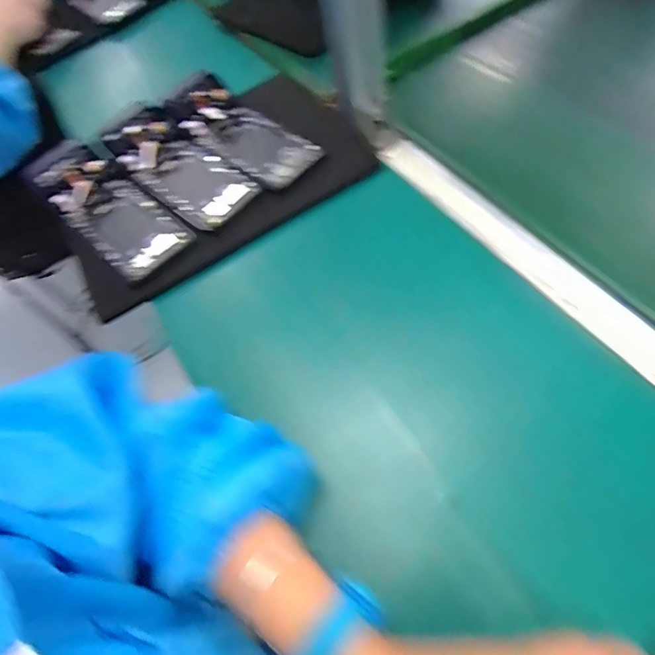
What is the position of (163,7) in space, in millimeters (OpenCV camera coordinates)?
(-297, -579, 807)

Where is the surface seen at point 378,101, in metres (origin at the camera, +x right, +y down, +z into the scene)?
(0.056, -0.249, 0.491)

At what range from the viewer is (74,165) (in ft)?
1.718

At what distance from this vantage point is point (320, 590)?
24.3cm

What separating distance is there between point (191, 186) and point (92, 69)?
1.822 feet

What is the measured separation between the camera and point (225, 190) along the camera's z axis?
0.489 metres

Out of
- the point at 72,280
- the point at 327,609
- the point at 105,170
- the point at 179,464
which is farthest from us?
the point at 72,280

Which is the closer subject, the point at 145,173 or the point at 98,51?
the point at 145,173

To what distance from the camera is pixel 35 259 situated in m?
0.975

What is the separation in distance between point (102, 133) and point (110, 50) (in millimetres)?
416

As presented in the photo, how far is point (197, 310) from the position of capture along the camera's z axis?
496mm

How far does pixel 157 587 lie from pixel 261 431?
104 mm

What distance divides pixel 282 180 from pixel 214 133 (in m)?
0.123

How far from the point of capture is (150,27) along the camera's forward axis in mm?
831

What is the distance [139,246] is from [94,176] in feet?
0.412

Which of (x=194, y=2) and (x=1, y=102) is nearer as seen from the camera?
(x=1, y=102)

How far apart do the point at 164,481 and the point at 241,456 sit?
0.156ft

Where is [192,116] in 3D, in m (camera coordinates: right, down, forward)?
(-0.166, -0.261, 0.550)

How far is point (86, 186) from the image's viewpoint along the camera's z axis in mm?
520

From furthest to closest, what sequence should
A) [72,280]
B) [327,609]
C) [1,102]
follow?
1. [72,280]
2. [1,102]
3. [327,609]

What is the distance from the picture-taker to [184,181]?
1.693ft

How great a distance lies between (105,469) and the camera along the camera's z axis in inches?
9.54

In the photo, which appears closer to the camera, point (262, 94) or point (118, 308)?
point (118, 308)
